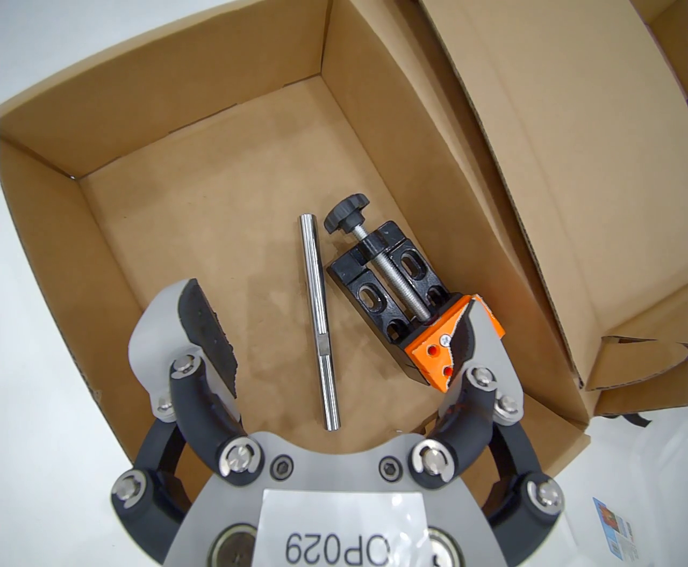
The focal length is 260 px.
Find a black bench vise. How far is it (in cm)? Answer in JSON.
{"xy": [387, 285], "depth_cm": 18.5}
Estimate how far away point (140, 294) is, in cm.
17.0
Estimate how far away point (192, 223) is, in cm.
18.0
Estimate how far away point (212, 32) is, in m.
0.137
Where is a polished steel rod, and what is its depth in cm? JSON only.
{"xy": [320, 317], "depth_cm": 17.8}
